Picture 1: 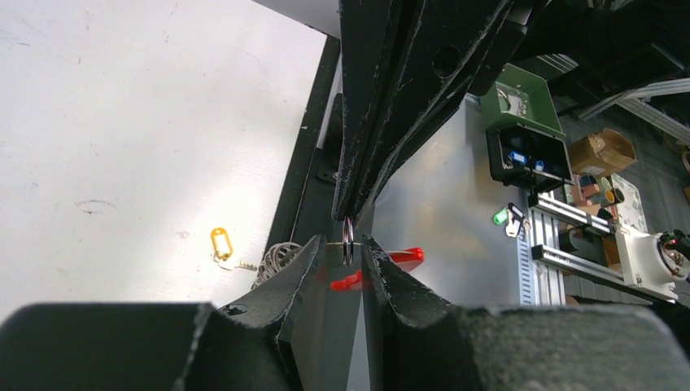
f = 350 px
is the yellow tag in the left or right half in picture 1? left
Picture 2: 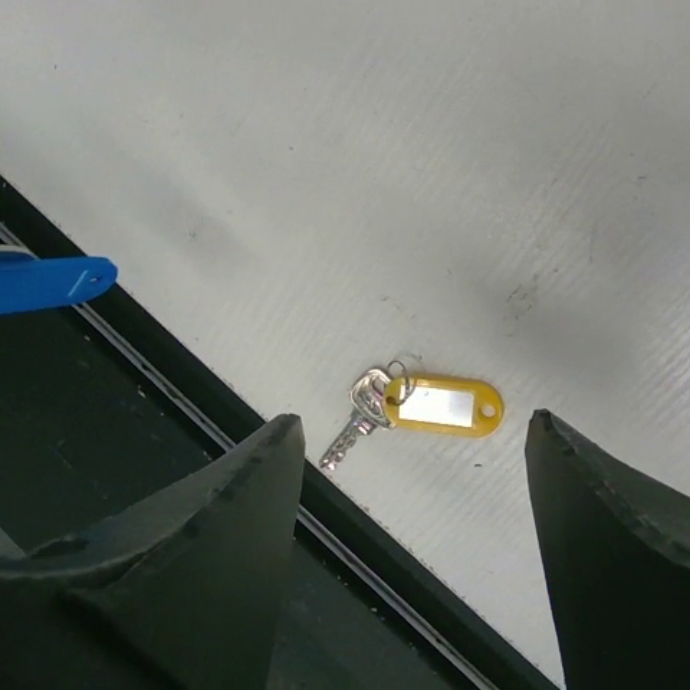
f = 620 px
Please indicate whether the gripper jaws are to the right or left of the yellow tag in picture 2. left
